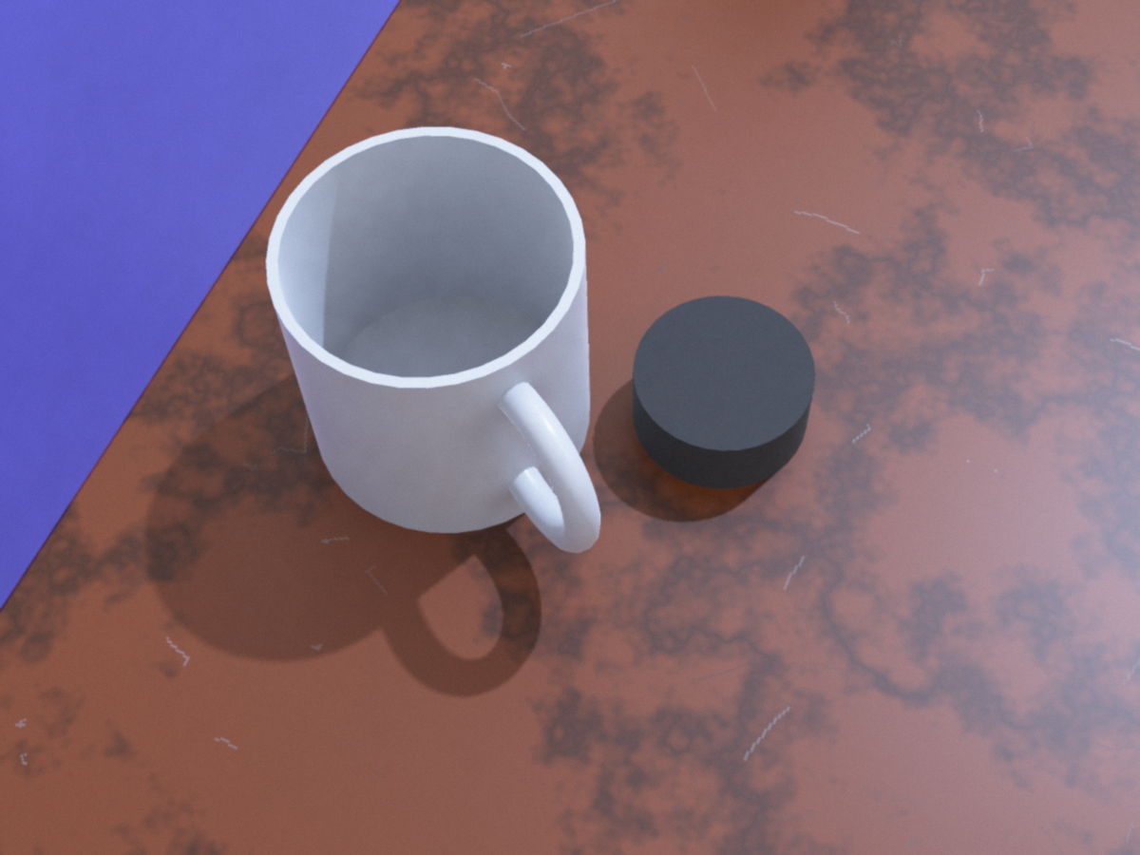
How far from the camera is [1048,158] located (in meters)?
0.566

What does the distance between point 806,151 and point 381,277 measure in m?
0.153

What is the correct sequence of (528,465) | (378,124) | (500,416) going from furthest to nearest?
(378,124), (528,465), (500,416)

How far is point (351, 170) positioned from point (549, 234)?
0.059m

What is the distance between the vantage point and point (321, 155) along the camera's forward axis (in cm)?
57.4

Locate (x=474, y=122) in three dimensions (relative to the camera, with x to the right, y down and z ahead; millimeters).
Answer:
(-33, -104, 580)

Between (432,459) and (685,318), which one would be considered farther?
(685,318)

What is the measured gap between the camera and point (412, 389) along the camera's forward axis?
43.1 cm

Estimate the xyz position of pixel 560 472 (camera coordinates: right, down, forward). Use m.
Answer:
(-0.003, 0.012, 0.435)

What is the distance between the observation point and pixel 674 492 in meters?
0.507

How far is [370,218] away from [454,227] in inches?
1.06

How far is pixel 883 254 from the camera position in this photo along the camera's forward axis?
21.59 inches

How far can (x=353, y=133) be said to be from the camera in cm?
57.9

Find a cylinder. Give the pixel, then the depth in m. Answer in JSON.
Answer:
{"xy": [722, 391], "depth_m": 0.497}

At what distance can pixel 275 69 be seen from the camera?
1.030 m

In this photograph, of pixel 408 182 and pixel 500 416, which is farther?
pixel 408 182

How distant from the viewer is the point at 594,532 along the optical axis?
17.69 inches

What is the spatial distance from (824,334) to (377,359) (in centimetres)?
14.0
